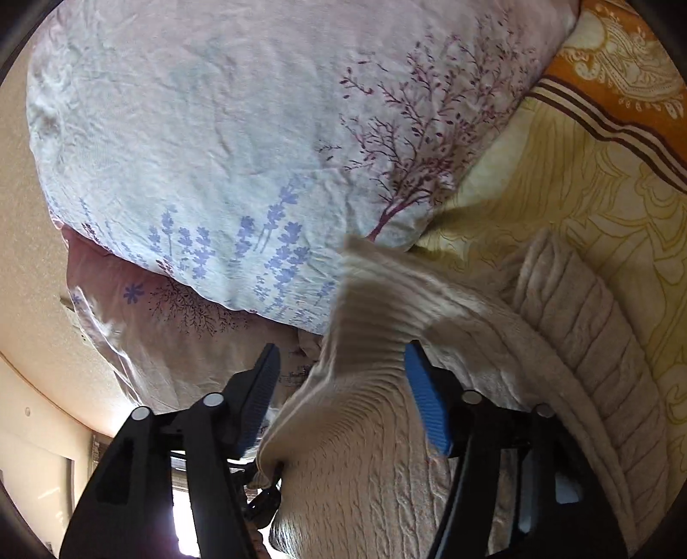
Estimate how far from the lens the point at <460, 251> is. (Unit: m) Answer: 0.136 m
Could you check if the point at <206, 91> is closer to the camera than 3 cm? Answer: no
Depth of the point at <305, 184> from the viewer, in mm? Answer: 107 mm
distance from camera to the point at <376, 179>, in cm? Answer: 11.0 cm
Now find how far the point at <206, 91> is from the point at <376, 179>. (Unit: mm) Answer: 80 mm
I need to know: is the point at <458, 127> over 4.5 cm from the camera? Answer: yes
